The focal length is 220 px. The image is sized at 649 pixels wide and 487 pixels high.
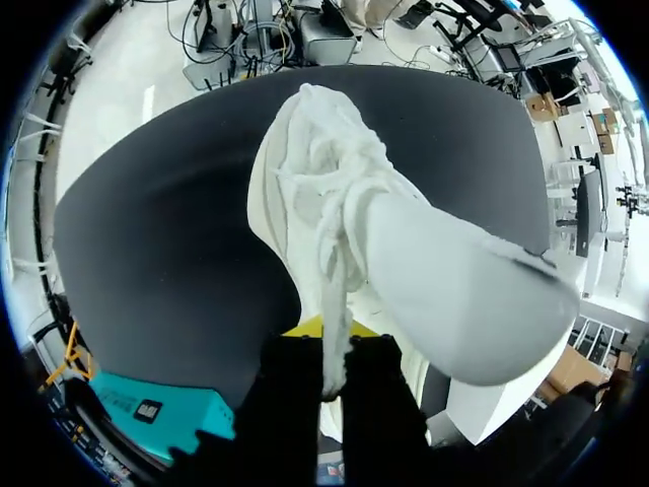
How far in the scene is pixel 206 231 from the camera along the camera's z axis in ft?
0.71

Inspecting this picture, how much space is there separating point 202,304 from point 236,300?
0.05 meters

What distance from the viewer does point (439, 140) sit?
0.821 feet

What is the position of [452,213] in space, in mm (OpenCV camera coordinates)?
(174, -35, 264)

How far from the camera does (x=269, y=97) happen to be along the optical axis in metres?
0.21

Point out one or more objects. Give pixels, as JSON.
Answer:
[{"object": "shoe", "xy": [345, 203]}]

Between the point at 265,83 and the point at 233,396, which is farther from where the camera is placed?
the point at 233,396

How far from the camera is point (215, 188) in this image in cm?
21.5

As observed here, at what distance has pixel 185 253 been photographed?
216 mm

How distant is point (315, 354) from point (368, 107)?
269 mm

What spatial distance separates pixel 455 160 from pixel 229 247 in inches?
12.74

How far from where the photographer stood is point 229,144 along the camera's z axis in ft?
0.69

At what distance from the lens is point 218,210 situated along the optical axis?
218 millimetres

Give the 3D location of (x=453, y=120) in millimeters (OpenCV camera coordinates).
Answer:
(192, -183, 251)

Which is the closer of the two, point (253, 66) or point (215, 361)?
point (215, 361)

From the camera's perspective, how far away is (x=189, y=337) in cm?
22.7

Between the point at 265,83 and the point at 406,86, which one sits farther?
the point at 406,86

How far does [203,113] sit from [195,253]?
0.580 feet
